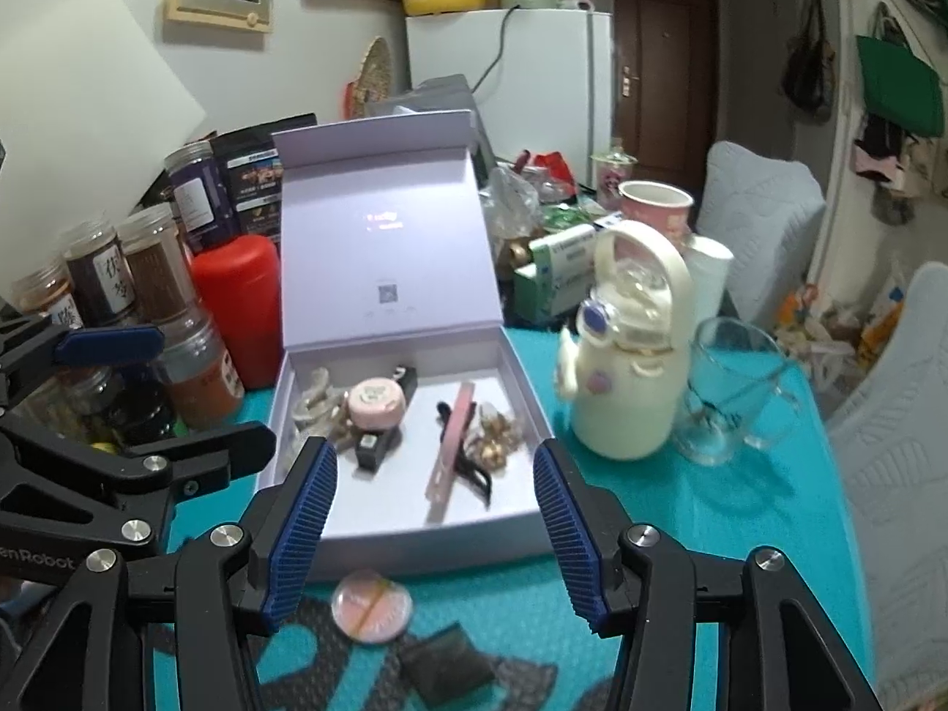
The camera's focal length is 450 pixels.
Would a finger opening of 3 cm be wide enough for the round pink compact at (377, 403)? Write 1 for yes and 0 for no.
0
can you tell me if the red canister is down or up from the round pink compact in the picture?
up
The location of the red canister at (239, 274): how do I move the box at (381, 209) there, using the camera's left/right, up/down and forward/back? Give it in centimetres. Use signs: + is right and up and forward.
(-13.4, -7.8, -6.6)
